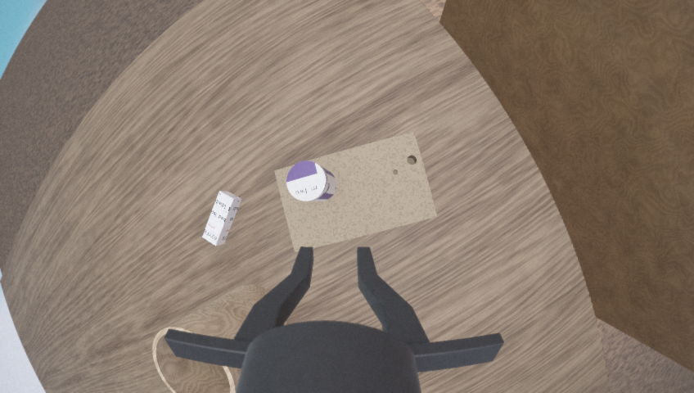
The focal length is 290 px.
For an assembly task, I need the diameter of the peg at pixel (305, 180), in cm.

2.9

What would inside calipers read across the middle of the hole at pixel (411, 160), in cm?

0.9

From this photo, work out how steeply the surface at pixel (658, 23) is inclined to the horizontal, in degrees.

90

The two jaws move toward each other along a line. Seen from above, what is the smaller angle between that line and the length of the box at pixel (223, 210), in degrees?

65

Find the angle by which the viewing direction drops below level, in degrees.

84

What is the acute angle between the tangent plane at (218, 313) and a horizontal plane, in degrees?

89

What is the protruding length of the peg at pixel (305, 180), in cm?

5.5

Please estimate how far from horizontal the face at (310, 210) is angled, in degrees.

0

